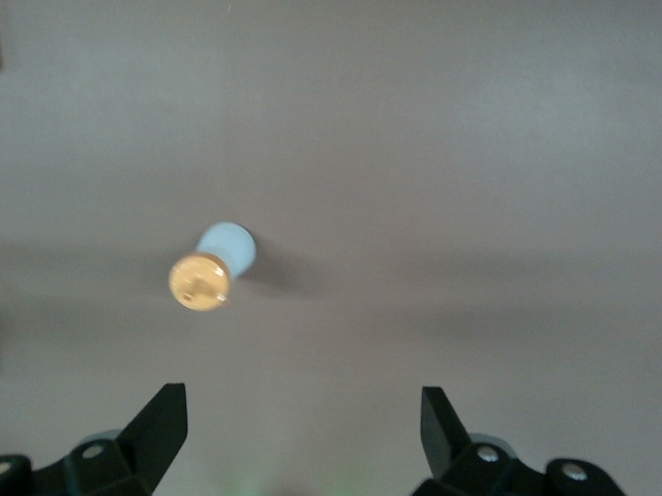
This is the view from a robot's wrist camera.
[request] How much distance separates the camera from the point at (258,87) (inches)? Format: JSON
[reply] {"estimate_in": 19.3}
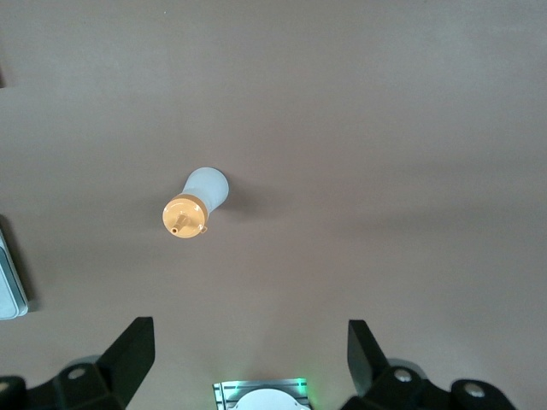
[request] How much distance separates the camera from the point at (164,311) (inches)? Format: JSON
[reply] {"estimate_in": 25.2}
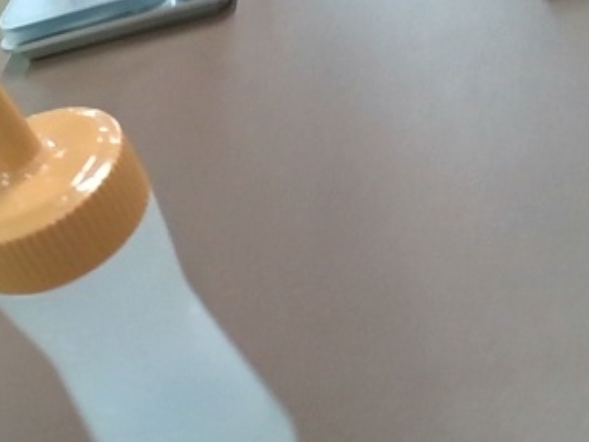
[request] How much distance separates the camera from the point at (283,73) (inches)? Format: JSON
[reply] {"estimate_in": 19.1}
